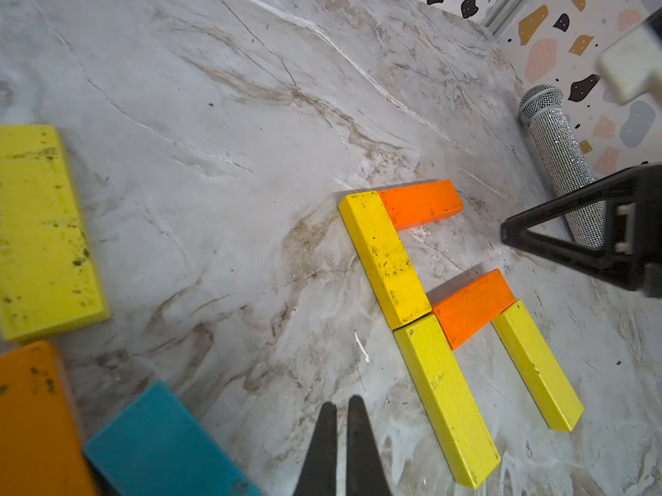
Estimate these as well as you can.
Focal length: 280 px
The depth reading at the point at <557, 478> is 19.4 cm.
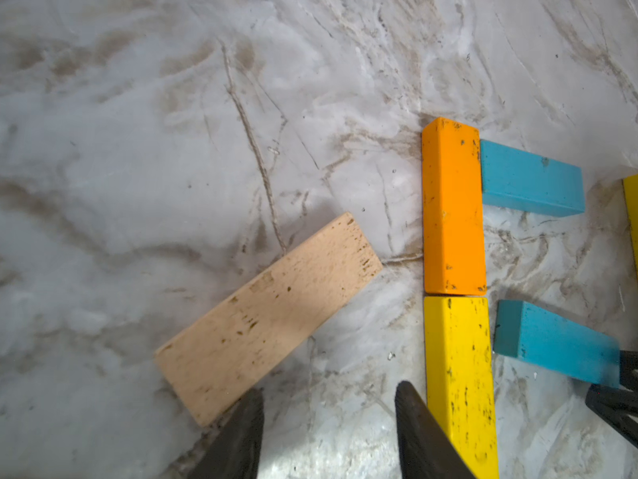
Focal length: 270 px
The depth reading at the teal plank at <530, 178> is 16.0 cm.
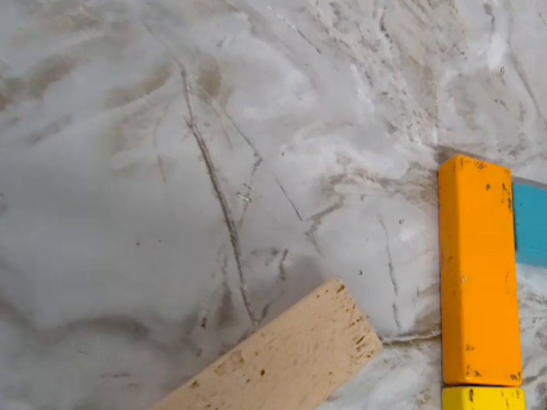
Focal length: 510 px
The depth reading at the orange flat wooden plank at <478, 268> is 19.3 cm.
